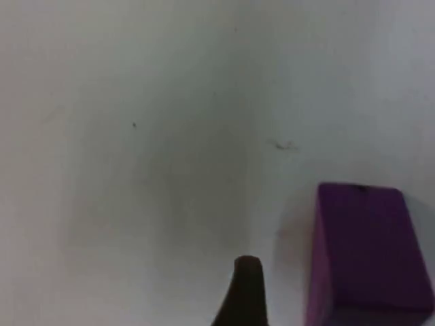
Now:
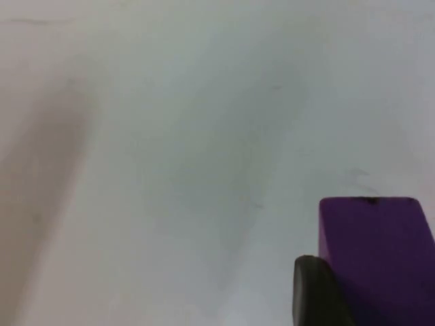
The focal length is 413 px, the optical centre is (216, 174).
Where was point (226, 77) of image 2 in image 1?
out of view
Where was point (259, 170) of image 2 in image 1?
[266, 58]
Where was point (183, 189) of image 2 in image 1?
[79, 144]
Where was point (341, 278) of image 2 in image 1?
on the gripper
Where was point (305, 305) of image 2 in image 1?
on the gripper
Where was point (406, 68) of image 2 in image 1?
out of view
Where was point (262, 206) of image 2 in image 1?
[287, 152]
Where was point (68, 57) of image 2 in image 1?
out of view
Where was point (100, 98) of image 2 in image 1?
out of view
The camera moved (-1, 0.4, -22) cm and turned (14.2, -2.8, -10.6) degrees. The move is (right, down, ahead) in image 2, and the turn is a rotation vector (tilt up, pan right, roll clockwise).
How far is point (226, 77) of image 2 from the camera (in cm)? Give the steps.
In image 1: out of view, so can't triangulate
Estimated depth: about 37.8 cm
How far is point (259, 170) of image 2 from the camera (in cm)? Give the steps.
In image 1: (266, 58)
Lens distortion: small
With the camera's turn undone = (266, 58) rotated by (-14.2, 2.8, 10.6) degrees = (295, 175)
Parallax in x = 295 - 259 = 36 px
Pixels from centre = 295 - 216 = 79 px
Depth = (focal length * move right - pixels from centre * move ahead) / parallax = (413 * (-1) - 79 * (-22)) / 36 = (-413 - (-1738)) / 36 = 1325 / 36 = 36.8 cm
